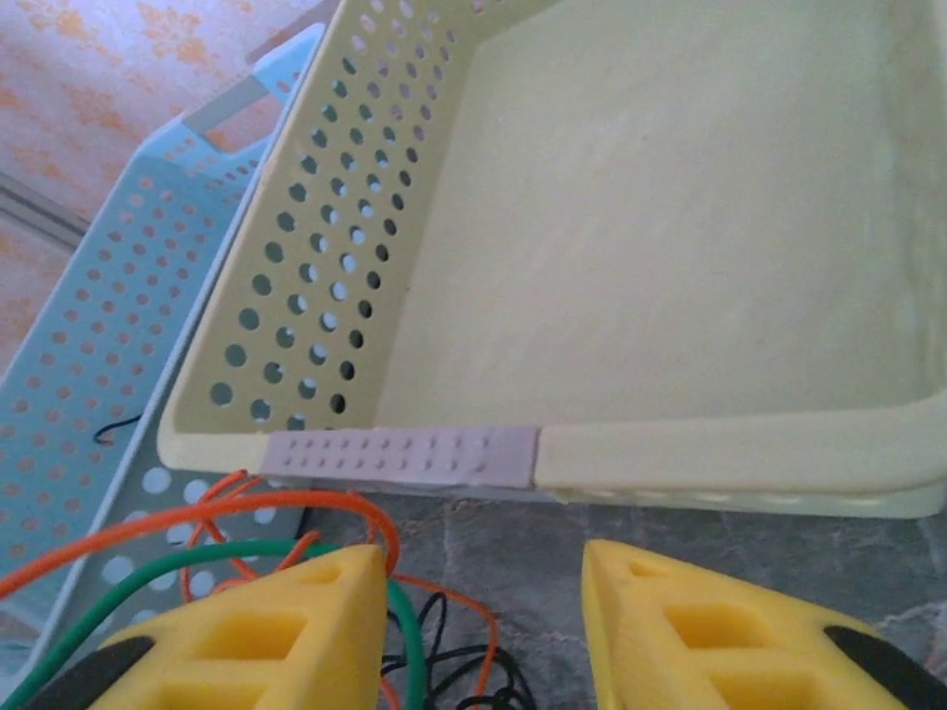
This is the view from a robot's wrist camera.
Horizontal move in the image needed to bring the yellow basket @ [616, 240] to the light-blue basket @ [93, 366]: left.
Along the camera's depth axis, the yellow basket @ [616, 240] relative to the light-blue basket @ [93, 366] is closer.
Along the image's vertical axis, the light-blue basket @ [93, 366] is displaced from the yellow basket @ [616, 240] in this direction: down.
